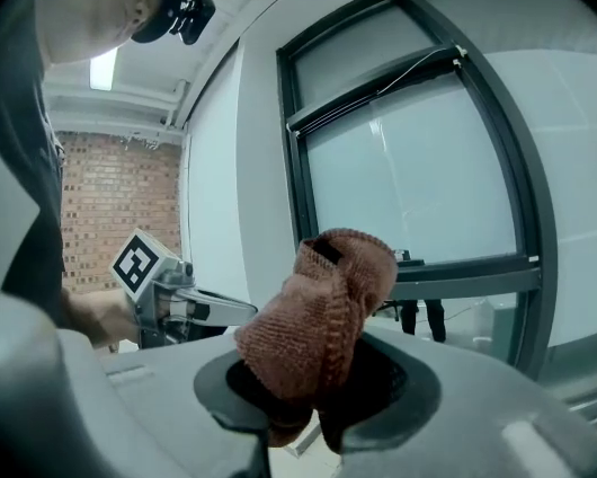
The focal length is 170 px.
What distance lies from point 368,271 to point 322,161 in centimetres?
84.8

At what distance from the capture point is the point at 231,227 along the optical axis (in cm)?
68.6

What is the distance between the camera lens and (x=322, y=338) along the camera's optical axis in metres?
0.064

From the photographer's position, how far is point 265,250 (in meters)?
0.710

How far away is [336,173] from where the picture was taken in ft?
2.497

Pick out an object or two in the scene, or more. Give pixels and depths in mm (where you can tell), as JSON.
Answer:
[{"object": "dark-framed window", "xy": [430, 173]}, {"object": "rust-brown cloth", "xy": [320, 313], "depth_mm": 67}]

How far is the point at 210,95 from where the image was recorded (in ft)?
3.230

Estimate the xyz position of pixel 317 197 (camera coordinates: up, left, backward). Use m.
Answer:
(0.209, -0.092, -0.844)

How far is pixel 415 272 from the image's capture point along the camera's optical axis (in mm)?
492

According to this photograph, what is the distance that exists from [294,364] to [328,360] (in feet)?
0.047

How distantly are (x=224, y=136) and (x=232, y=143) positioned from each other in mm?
127

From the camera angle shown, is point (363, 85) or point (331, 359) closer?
point (331, 359)

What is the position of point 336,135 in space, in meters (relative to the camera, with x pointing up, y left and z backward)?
(0.512, -0.177, -0.748)

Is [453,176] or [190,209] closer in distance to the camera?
[453,176]

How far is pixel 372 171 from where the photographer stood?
64.4 cm

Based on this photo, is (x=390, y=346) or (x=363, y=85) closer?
(x=390, y=346)

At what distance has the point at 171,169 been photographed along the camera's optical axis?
155.3 centimetres

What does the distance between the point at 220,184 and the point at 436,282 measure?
970 millimetres
